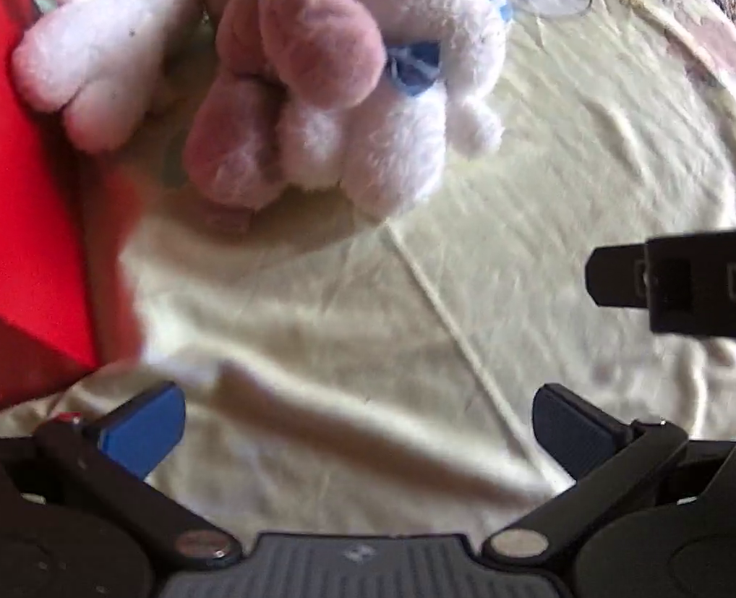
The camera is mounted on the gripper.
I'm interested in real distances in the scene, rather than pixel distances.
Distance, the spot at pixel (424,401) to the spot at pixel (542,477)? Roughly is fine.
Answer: 2in
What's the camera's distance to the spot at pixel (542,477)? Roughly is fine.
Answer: 7in
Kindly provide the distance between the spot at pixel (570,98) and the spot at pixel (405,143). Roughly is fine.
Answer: 5in
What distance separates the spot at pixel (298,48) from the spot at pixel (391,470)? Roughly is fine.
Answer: 6in
